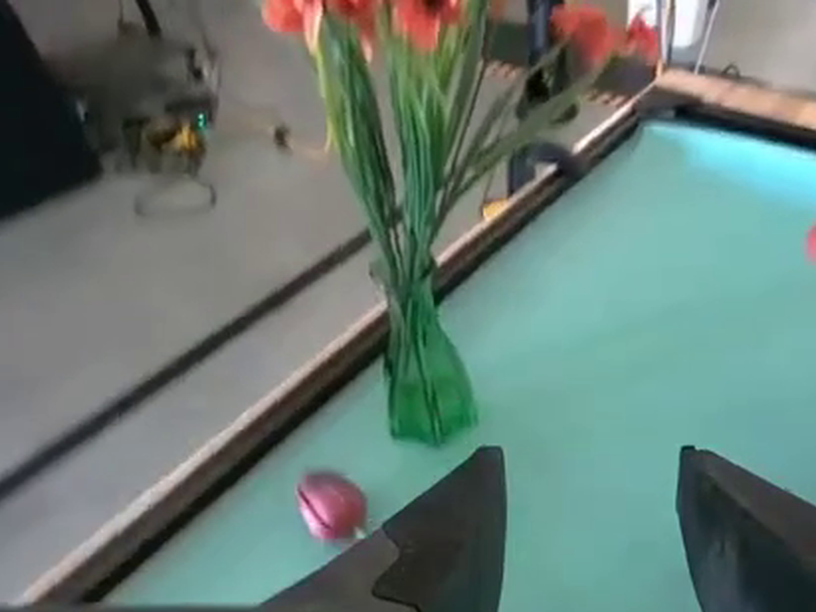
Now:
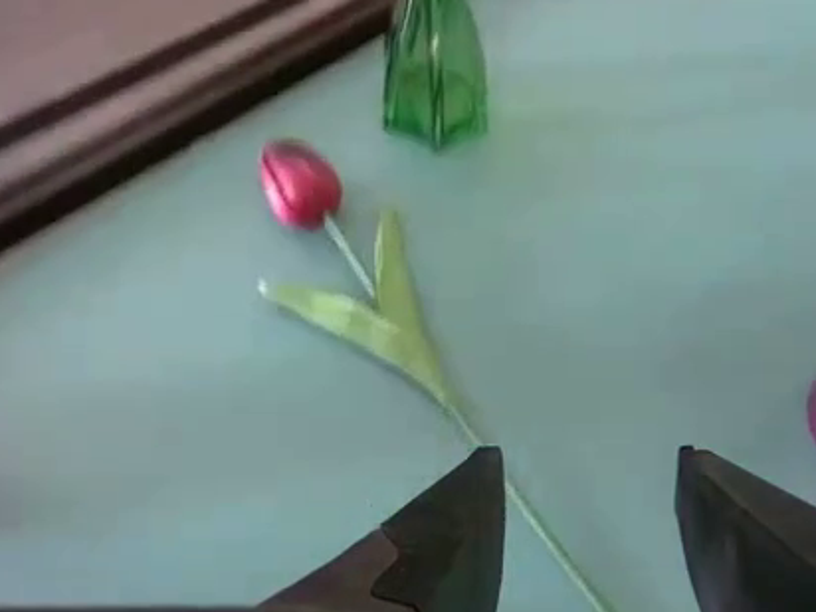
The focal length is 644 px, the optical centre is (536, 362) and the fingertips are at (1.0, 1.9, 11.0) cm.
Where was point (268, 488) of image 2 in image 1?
out of view
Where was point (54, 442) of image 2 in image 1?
out of view
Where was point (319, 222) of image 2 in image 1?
[351, 533]
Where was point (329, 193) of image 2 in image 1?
[357, 509]
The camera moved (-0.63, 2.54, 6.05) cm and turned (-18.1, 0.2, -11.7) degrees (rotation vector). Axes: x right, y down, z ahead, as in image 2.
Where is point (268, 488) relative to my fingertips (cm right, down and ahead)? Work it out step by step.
In image 1: out of view, so can't triangulate
Depth by eye ~ 27.2 cm
Right of the camera = (x - centre x) * depth / focal length = (268 - 536) * 27.2 / 644 = -11.3 cm
Down from the camera = (y - centre y) * depth / focal length = (488 - 362) * 27.2 / 644 = 5.3 cm
Offset = (right, down, depth) - fingertips = (-11.3, 5.3, 27.2) - (1.0, 1.9, 11.0) = (-12.3, 3.4, 16.2) cm
Between the fingers? no
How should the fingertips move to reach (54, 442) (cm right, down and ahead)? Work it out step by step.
In image 1: out of view, so can't triangulate
Depth by eye ~ 27.0 cm
Right of the camera ~ -20.5 cm
Down from the camera ~ 3.4 cm
Offset = (right, down, depth) - fingertips = (-20.5, 3.4, 27.0) - (1.0, 1.9, 11.0) = (-21.5, 1.5, 16.0) cm
Between the fingers? no
